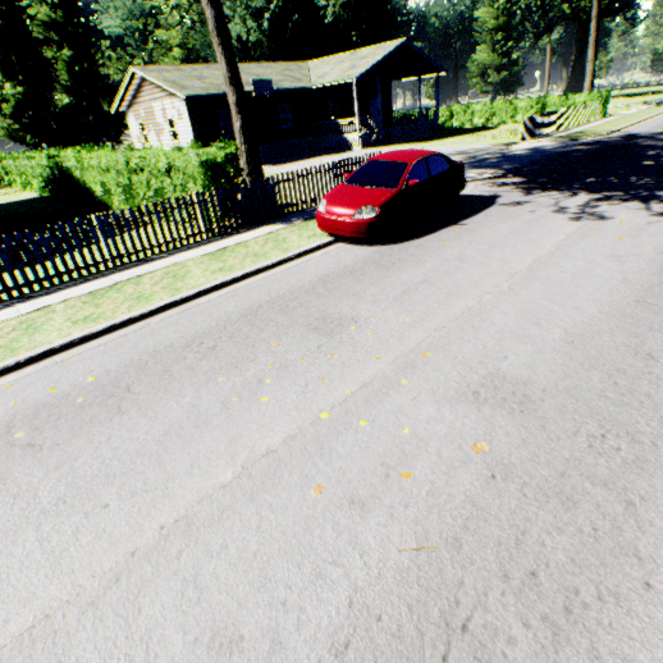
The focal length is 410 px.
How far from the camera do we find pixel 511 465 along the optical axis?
351cm

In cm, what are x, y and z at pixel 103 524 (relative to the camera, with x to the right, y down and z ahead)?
(-191, 161, 353)

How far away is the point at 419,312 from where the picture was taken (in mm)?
6160

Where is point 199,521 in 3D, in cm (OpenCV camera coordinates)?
(-108, 155, 343)

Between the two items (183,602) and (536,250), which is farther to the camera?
(536,250)

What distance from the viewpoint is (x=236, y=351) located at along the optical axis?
5812mm

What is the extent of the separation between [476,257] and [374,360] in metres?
3.97

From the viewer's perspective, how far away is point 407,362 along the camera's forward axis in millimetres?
5043

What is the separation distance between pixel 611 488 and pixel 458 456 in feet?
3.82

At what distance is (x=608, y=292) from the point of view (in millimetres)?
6007

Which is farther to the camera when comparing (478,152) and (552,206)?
(478,152)

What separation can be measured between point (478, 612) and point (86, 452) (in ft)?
12.8

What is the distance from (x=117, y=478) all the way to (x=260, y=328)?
9.64 ft

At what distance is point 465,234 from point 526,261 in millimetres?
2107

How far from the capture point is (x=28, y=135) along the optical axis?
4790 cm

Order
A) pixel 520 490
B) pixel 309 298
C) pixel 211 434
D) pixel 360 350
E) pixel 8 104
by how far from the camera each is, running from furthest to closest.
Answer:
pixel 8 104 > pixel 309 298 > pixel 360 350 > pixel 211 434 > pixel 520 490

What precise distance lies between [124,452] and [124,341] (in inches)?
110

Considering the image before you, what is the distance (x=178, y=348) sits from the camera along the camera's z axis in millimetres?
6098

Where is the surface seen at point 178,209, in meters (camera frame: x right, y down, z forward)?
(-3.94, -3.18, 10.63)

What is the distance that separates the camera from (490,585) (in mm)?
2703

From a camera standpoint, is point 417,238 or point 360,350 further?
point 417,238

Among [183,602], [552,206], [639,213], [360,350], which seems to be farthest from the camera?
[552,206]

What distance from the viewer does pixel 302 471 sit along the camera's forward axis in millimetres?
3745
